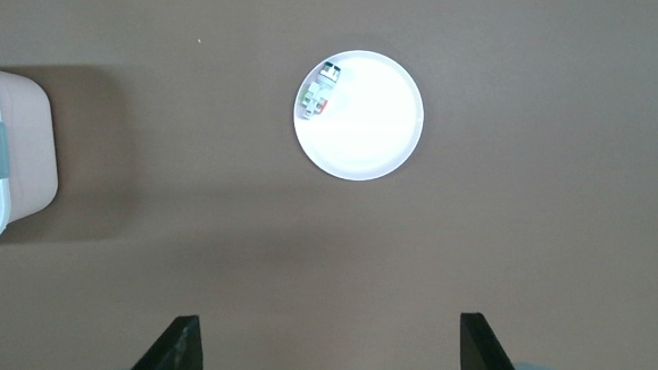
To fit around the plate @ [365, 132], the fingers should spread 18.6 cm.
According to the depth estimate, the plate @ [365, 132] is 64.4 cm from the camera.
